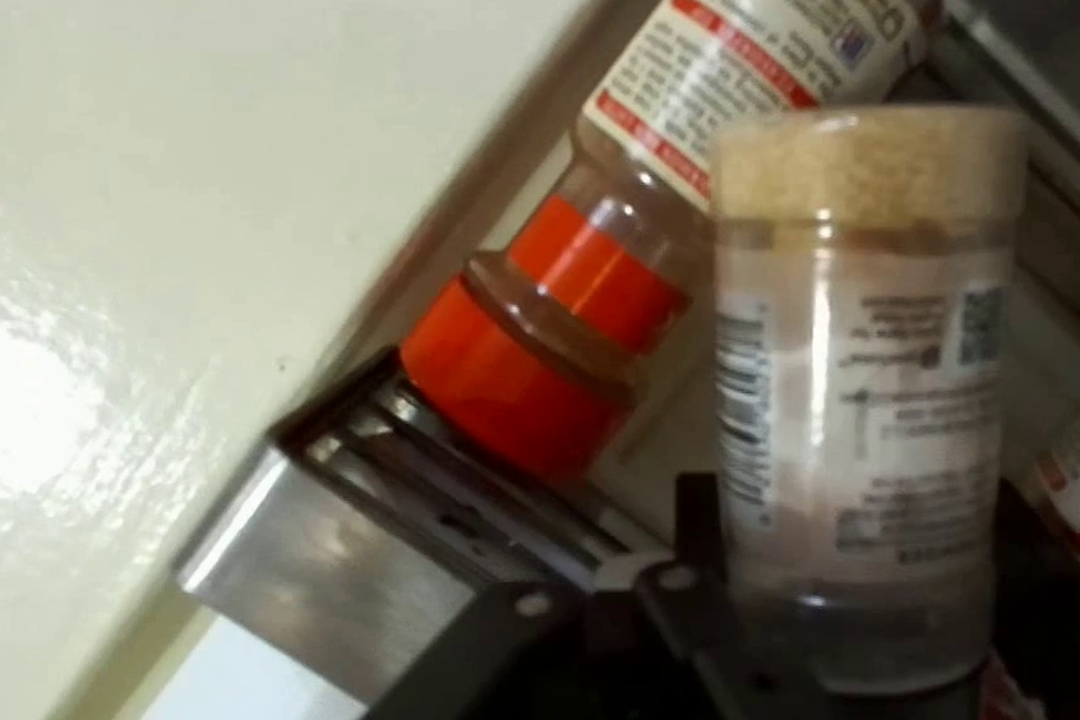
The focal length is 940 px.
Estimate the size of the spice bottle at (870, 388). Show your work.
Physical size ≈ 8.0 cm
Opposite edges: (870, 110), (870, 693)
Size in pixels = 693 − 110 = 583 px
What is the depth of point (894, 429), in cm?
12.5
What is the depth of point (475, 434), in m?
0.165
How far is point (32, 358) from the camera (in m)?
0.188
